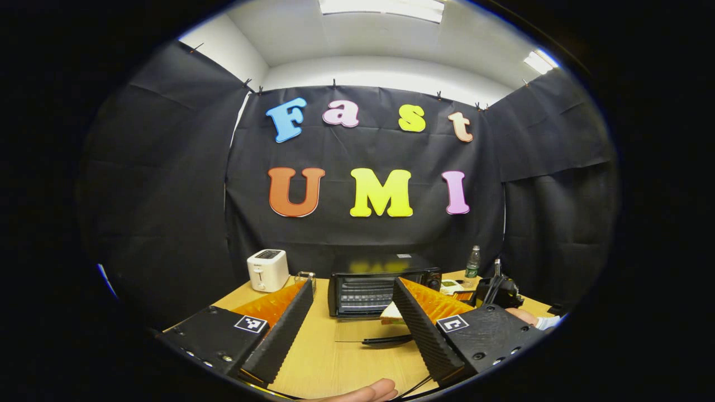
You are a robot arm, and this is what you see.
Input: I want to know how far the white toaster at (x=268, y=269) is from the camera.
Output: Maybe 54.4 cm.
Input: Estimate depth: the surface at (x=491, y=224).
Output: 90.5 cm or so.
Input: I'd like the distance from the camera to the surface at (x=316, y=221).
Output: Approximately 87.9 cm.
